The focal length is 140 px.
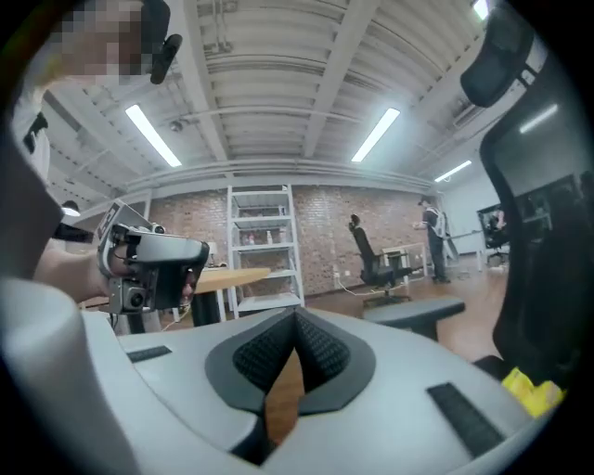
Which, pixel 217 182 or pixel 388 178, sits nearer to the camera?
pixel 217 182

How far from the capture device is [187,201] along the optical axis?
2456 mm

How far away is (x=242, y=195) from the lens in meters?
2.087

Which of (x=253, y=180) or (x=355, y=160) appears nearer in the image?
(x=355, y=160)

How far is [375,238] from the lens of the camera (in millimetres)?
2998

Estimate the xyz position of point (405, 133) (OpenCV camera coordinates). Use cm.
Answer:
(213.2, -198.6, 192.0)

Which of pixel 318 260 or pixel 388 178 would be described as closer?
pixel 318 260

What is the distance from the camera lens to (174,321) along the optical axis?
1494mm

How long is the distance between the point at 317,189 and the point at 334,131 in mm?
1250

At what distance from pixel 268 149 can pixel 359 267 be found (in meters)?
3.105

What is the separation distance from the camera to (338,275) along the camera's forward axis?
8.785ft

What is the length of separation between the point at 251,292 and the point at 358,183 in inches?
136.17

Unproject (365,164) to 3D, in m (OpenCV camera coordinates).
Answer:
(1.678, -1.695, 2.928)

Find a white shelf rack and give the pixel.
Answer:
(262,244)

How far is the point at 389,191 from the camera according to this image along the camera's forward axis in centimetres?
340.8

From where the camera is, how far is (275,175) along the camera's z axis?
290.9cm

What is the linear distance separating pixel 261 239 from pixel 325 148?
7.642ft

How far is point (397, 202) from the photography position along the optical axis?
3.386 m
